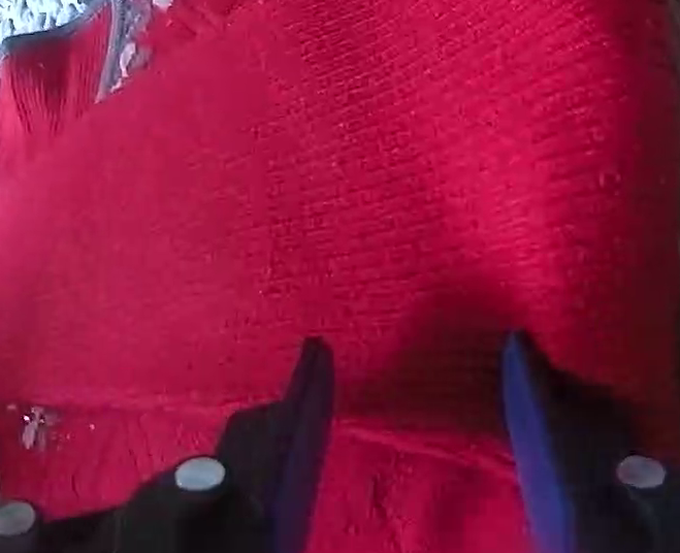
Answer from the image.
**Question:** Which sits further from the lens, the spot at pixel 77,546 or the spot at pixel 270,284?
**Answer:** spot at pixel 270,284

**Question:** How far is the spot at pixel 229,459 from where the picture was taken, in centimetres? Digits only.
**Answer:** 8.9

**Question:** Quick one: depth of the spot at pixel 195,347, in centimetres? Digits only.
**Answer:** 16.2

